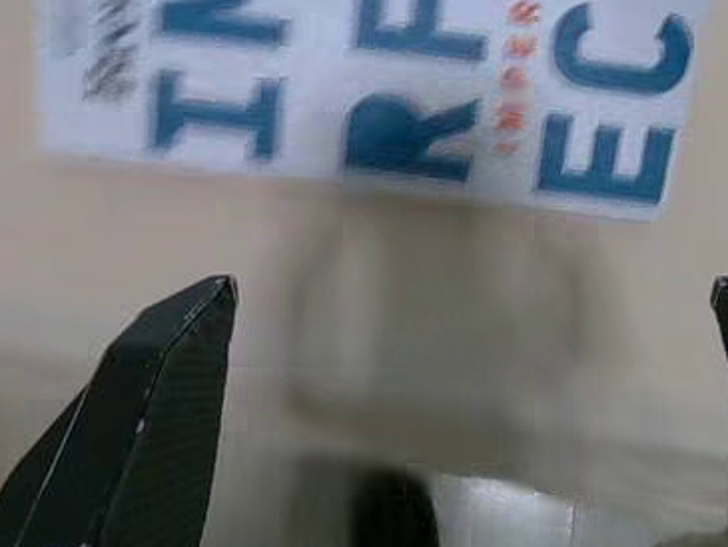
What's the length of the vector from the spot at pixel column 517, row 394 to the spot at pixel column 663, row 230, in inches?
Approx. 2.9 in.
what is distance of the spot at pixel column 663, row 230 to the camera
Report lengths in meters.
Approx. 0.268 m.
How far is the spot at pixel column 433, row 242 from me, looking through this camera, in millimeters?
Approx. 273 mm.
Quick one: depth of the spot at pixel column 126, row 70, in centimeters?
Approx. 25.5 cm.
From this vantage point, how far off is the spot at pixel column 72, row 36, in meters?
Approx. 0.253 m.
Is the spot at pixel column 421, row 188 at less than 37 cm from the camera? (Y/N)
Y.
